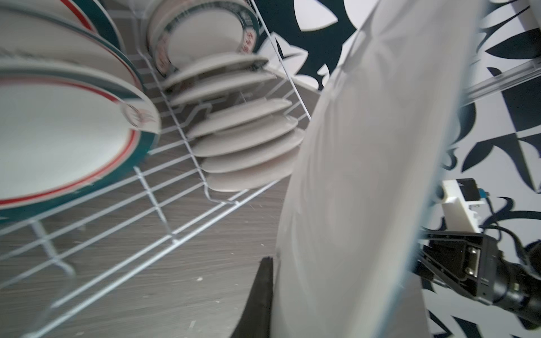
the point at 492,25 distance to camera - 43.5 centimeters
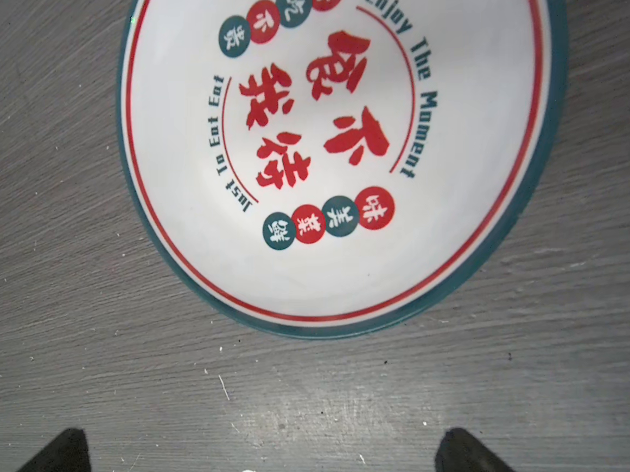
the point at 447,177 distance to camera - 15.8 centimeters
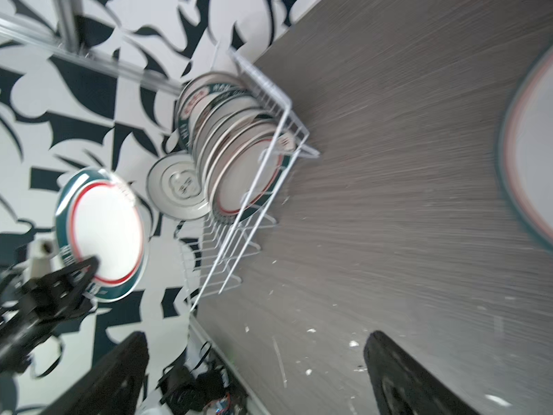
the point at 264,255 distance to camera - 49.0 centimeters
